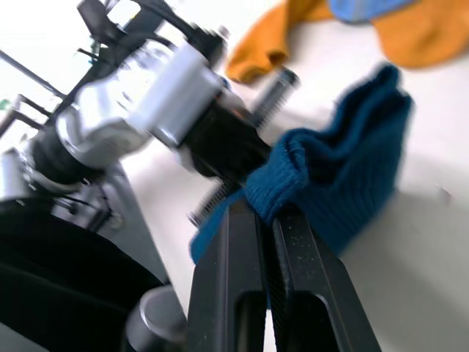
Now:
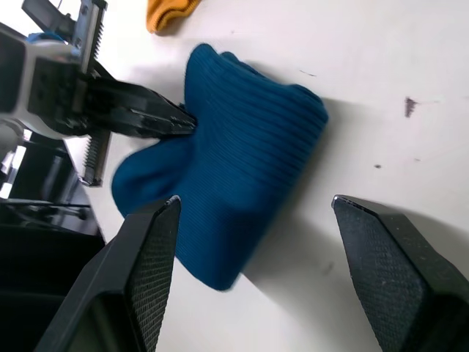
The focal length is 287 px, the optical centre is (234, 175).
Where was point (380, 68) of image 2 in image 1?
[424, 164]
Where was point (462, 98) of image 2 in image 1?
out of view
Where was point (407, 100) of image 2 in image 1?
[440, 190]
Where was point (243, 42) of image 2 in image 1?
[318, 114]
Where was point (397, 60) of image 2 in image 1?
[437, 162]
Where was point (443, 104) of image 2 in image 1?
[464, 199]
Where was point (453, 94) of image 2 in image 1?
out of view
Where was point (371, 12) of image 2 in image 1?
[423, 126]
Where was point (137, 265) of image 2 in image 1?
on the gripper
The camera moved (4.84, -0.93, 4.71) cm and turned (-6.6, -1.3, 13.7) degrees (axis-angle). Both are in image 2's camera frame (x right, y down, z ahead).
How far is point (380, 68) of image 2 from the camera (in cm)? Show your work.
In image 1: (424, 164)
Lens distortion: small
Corrected for the turn = (424, 164) rotated by (6.6, 1.3, -13.7) degrees = (425, 83)
Parallax in x = 425 − 380 = 45 px
Pixels from centre = 425 − 234 = 191 px
Depth = (focal length × move right − pixels from centre × move ahead) / parallax = (287 × 4.84 − 191 × 4.71) / 45 = (1389.08 − 899.61) / 45 = 489.47 / 45 = 10.9 cm
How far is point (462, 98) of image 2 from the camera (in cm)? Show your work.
In image 1: out of view, so can't triangulate
Estimated depth ≈ 8.4 cm
